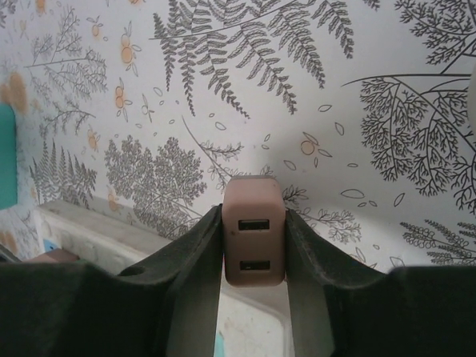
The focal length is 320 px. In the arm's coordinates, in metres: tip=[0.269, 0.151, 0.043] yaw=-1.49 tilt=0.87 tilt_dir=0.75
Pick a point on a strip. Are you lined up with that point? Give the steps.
Strip: pixel (249, 324)
Spot straight below the gripper: (288, 199)
Error right in the picture ≈ -0.005 m
Error up in the picture ≈ -0.065 m
Picture right, in the arm's axes = (cos(yaw), sin(yaw)) = (cos(-1.49), sin(-1.49)) = (0.081, -0.997)
Picture up, in the arm's axes = (-sin(yaw), cos(yaw)) = (0.997, 0.081)
Move = error right · picture right + error up · picture up = -0.005 · (0.081, -0.997) + (-0.065) · (0.997, 0.081) = (-0.065, 0.000) m
Goal = tip + move = (0.269, 0.151) + (-0.065, 0.000) = (0.204, 0.151) m
Length of the move = √((-0.065)² + 0.000²) = 0.065 m
Lined up (within 0.02 m)? 0.065 ≥ 0.02, so no
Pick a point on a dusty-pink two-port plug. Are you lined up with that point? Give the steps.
Dusty-pink two-port plug: pixel (254, 240)
Spot straight below the gripper: (288, 199)
Error right in the picture ≈ 0.014 m (as if seen from straight overhead; perspective puts the point's pixel left of the landing spot)
Error up in the picture ≈ -0.003 m
Picture right, in the arm's axes = (cos(yaw), sin(yaw)) = (cos(-1.49), sin(-1.49)) = (0.081, -0.997)
Picture up, in the arm's axes = (-sin(yaw), cos(yaw)) = (0.997, 0.081)
Move = error right · picture right + error up · picture up = 0.014 · (0.081, -0.997) + (-0.003) · (0.997, 0.081) = (-0.002, -0.014) m
Goal = tip + move = (0.269, 0.151) + (-0.002, -0.014) = (0.267, 0.137) m
Length of the move = √((-0.002)² + (-0.014)²) = 0.014 m
Lined up (within 0.02 m)? 0.014 < 0.02, so yes
